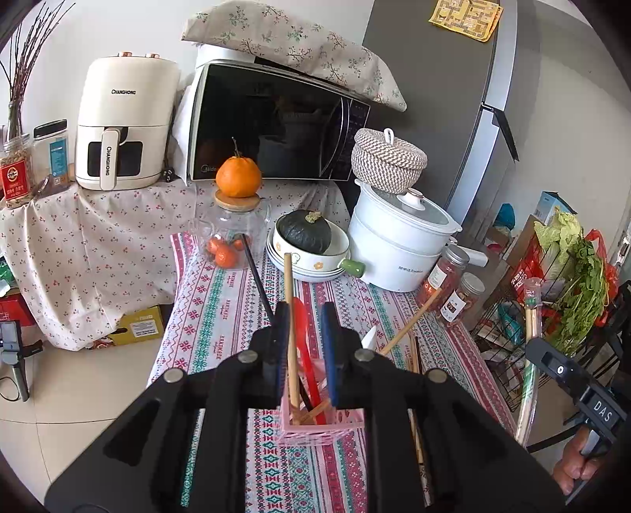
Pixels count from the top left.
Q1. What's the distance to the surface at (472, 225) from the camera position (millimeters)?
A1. I'd say 706 millimeters.

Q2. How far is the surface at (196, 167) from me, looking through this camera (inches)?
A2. Maybe 17 inches.

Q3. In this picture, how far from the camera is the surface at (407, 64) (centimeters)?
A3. I'd estimate 59 centimeters.

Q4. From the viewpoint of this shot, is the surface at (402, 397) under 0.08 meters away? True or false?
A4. True

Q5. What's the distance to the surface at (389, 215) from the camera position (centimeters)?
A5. Maybe 42 centimeters.

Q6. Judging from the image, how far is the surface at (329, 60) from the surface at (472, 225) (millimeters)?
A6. Looks like 694 millimeters.

